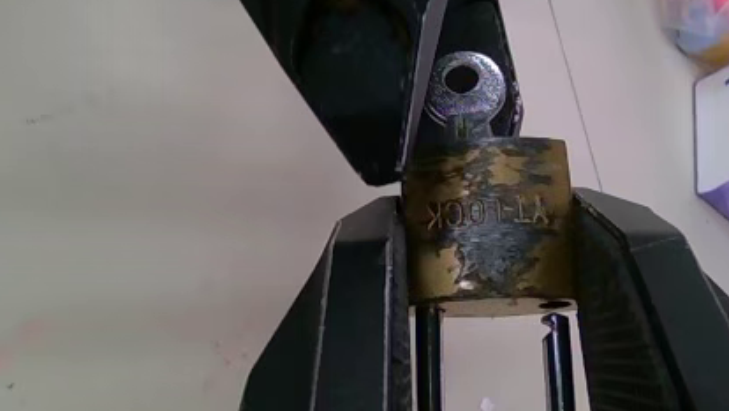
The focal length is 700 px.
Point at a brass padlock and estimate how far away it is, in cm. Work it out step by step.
Position in the image: (486, 201)
Edge pixels: (408, 229), (570, 224)
Span in the image = sqrt((570 - 408)^2 + (229 - 224)^2) = 162 px
Actual span: about 2.2 cm
Distance from the camera = focal length * actual span / span in the image = 700 * 2.2 / 162 = 9.5 cm
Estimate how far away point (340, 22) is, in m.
0.086
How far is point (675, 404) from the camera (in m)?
0.060
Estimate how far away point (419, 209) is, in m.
0.094
